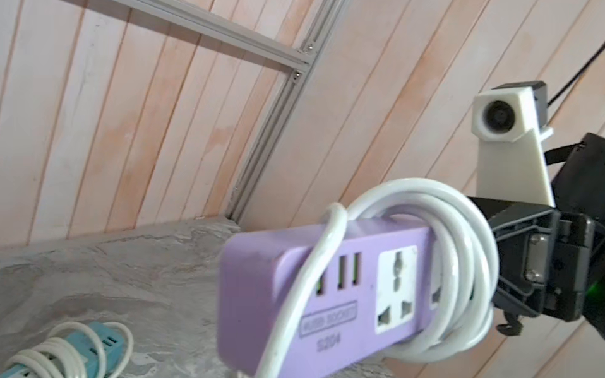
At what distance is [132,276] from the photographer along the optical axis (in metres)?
0.641

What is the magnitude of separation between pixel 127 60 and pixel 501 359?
2.534 ft

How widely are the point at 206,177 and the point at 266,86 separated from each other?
0.217 meters

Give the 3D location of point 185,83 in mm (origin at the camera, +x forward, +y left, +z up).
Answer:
(697, 200, 166)

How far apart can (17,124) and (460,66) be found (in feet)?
2.334

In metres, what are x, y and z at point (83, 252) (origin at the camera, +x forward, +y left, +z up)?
(0.625, 0.339, -0.091)

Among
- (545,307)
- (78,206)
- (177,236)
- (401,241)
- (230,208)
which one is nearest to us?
(401,241)

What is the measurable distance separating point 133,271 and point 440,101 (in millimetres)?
605

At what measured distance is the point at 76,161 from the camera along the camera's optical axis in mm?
602

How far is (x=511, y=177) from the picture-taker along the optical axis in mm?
301

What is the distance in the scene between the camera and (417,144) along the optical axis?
2.724 ft

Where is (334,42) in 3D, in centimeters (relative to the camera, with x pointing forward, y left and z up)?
(88.4, -6.1, 28.4)

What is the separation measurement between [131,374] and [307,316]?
44.9 centimetres

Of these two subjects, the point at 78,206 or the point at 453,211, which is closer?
the point at 453,211

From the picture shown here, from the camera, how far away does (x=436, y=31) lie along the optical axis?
0.800 meters

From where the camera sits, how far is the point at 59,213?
2.044 ft

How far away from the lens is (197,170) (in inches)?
32.98

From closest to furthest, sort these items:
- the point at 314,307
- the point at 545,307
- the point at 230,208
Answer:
the point at 314,307 → the point at 545,307 → the point at 230,208

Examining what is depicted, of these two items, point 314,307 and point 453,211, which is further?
point 453,211

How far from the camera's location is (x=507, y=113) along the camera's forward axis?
0.956ft

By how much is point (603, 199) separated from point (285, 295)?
296 mm

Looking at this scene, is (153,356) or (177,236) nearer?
(153,356)

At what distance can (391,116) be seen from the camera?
849 millimetres
